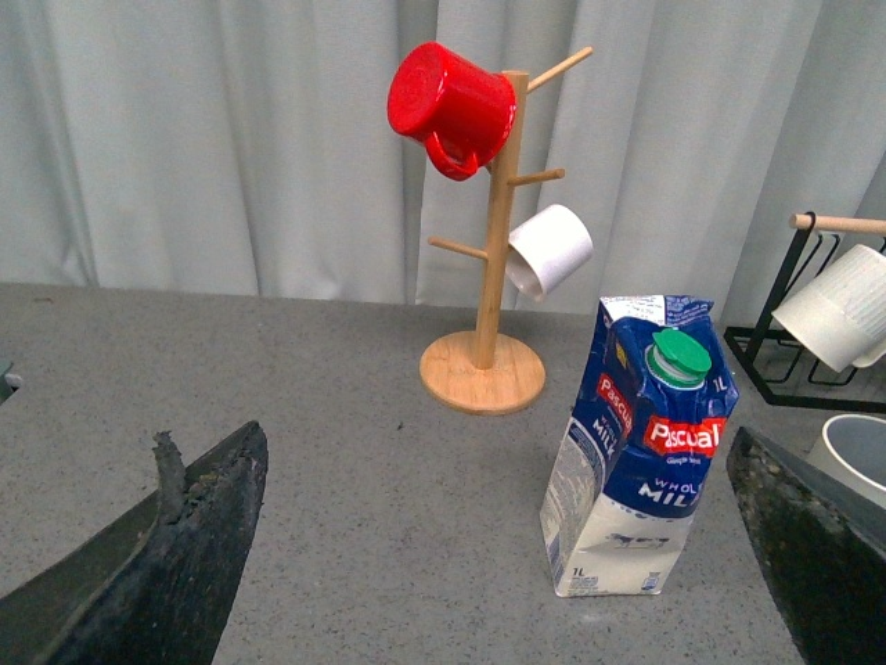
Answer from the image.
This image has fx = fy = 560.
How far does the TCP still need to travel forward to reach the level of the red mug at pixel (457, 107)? 33.1 centimeters
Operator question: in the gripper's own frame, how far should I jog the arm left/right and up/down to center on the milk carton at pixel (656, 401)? Right 9.6 centimeters, down 9.5 centimeters
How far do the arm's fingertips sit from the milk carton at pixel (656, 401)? 19.6 centimeters
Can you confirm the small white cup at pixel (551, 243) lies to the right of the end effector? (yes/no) Yes
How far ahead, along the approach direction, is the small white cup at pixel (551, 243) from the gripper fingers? 39.8 centimeters
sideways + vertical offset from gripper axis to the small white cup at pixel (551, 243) Right 9.0 centimeters, down 10.6 centimeters
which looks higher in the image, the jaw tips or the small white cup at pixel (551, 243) The small white cup at pixel (551, 243)
